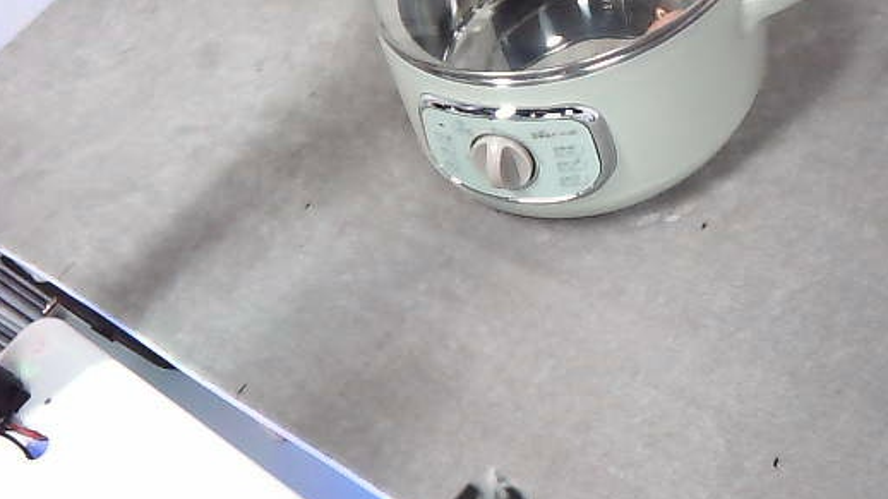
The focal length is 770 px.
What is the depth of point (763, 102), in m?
0.526
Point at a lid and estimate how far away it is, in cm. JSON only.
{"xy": [486, 12], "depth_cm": 53.1}
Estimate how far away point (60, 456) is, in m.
0.534
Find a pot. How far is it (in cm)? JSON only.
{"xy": [573, 76], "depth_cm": 40.3}
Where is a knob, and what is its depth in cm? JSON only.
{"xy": [508, 165], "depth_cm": 44.6}
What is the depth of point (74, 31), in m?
0.787
